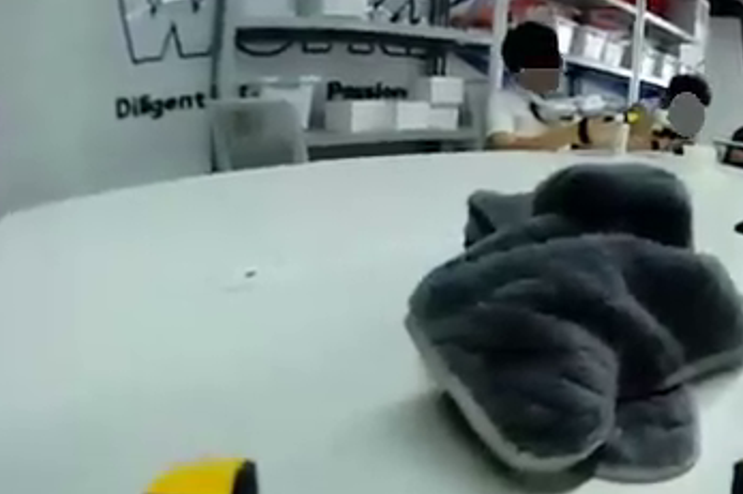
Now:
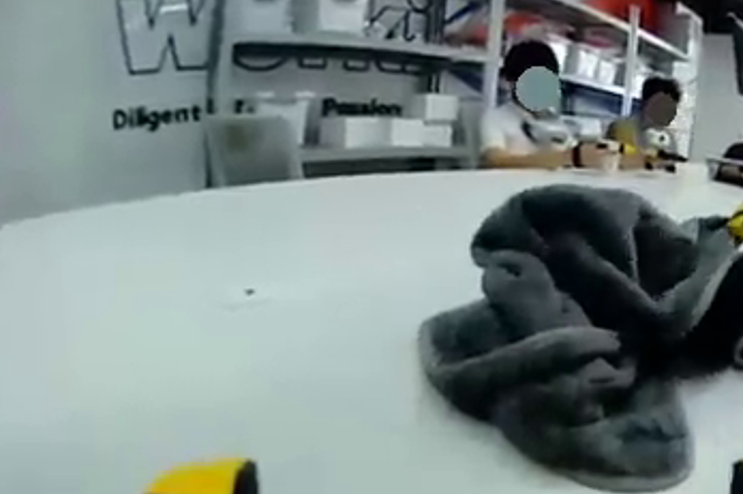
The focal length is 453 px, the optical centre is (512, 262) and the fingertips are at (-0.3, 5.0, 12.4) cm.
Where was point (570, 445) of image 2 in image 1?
[569, 433]
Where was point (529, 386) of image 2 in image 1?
[527, 371]
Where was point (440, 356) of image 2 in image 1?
[434, 339]
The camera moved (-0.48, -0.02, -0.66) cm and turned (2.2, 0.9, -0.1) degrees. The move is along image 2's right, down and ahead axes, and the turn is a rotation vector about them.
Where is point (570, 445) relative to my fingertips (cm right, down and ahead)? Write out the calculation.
Match in image 1: (569, 433)
Lens distortion: small
With the camera's turn undone = (569, 433) rotated by (-2.2, -0.9, 0.1) degrees = (562, 453)
Disparity in x = 562 - 570 = -8 px, too small to triangulate
Estimated depth ≈ 20.6 cm
Right of the camera ≈ 2.8 cm
Down from the camera ≈ 9.0 cm
Offset = (right, down, depth) - fingertips = (2.8, 9.0, 20.6) - (-0.3, 5.0, 12.4) = (3.1, 4.0, 8.2) cm
If I closed now, would that point be between the fingertips? no
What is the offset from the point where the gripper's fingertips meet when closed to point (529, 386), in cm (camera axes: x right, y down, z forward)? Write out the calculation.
Match in image 1: (527, 371)
Lens distortion: small
With the camera's turn undone = (527, 371) rotated by (-2.2, -0.9, 0.1) degrees = (520, 390)
Disparity in x = 520 - 529 = -9 px, too small to triangulate
Estimated depth ≈ 22.0 cm
Right of the camera ≈ 0.9 cm
Down from the camera ≈ 6.2 cm
Offset = (right, down, depth) - fingertips = (0.9, 6.2, 22.0) - (-0.3, 5.0, 12.4) = (1.2, 1.2, 9.6) cm
If I closed now, would that point be between the fingertips? no
